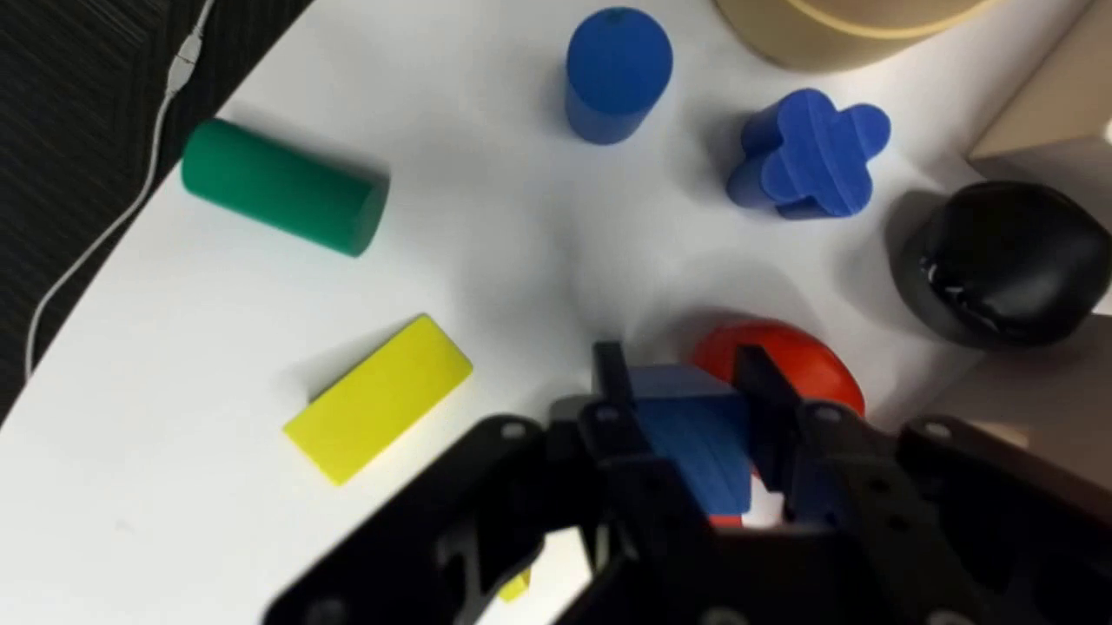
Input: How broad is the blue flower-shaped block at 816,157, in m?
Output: About 0.047 m.
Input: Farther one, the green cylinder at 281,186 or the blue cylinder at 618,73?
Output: The green cylinder.
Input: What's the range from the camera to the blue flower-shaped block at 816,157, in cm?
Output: About 19.9 cm.
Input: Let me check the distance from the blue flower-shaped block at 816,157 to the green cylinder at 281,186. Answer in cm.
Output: About 17.6 cm.
